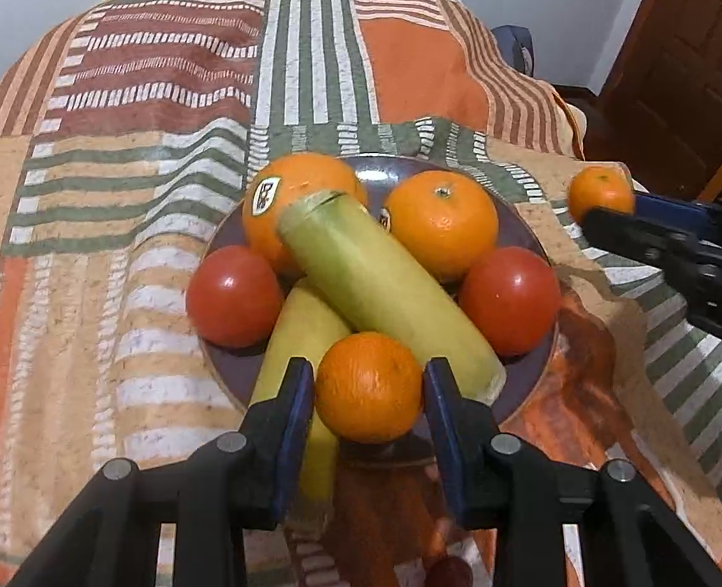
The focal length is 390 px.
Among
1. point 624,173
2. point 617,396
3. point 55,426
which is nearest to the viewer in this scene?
point 55,426

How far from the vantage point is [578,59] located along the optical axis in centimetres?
150.2

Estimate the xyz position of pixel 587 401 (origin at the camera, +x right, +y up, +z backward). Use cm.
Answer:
(11.8, -5.9, -17.6)

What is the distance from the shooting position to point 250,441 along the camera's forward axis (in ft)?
0.259

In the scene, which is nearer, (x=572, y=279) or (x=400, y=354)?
(x=400, y=354)

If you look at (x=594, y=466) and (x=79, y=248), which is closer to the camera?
(x=594, y=466)

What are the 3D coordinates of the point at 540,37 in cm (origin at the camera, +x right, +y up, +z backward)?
(79.6, 112.2, -133.0)

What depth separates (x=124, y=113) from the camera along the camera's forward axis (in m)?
0.240

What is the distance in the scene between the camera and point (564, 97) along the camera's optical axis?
1.669 m

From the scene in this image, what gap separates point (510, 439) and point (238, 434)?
6.0 cm

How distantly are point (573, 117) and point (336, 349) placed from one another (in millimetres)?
446

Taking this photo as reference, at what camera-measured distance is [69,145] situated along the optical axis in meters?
0.221

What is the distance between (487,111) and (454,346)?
273 millimetres

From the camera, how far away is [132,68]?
24.8cm

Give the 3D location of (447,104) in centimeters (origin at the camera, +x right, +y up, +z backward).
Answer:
(7.5, 16.6, -31.0)

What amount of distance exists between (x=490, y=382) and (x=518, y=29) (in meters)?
1.389

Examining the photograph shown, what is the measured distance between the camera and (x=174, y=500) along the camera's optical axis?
0.065 metres

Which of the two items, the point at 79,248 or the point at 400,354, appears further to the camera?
the point at 79,248

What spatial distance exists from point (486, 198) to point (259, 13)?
326mm

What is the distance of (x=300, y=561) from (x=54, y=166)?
298 mm

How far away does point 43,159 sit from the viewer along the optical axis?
21.4 centimetres

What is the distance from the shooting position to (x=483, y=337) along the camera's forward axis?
0.163m

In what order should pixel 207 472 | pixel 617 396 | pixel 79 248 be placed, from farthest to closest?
pixel 79 248 → pixel 617 396 → pixel 207 472
